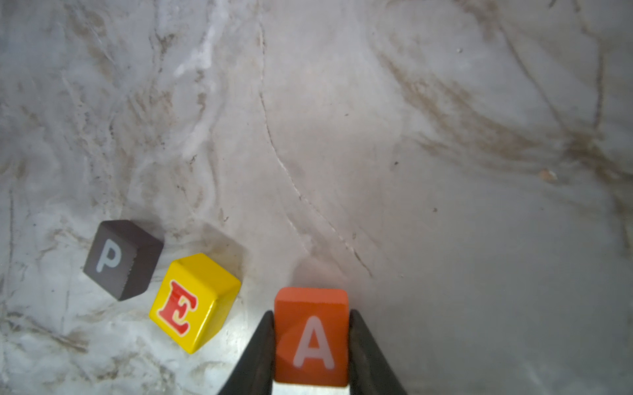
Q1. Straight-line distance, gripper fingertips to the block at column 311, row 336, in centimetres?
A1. 1.1

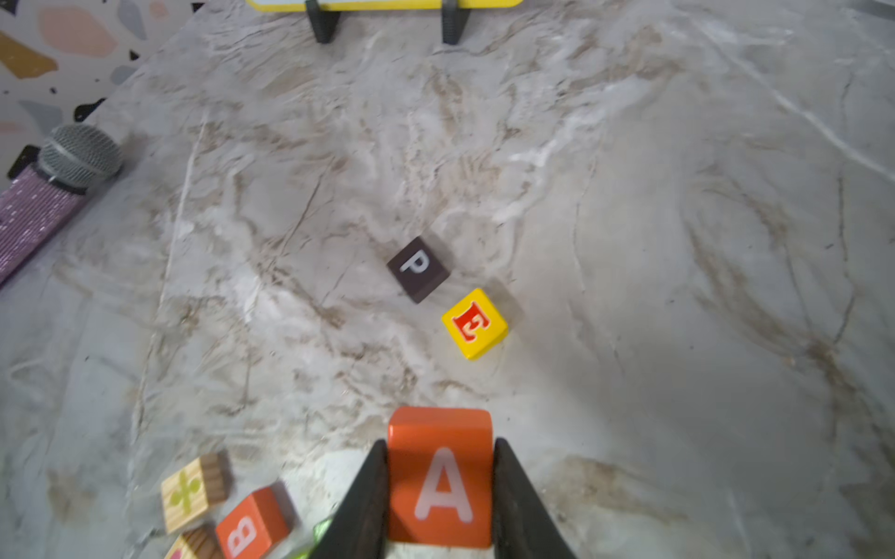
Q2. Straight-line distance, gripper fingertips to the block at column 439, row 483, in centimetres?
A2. 1.1

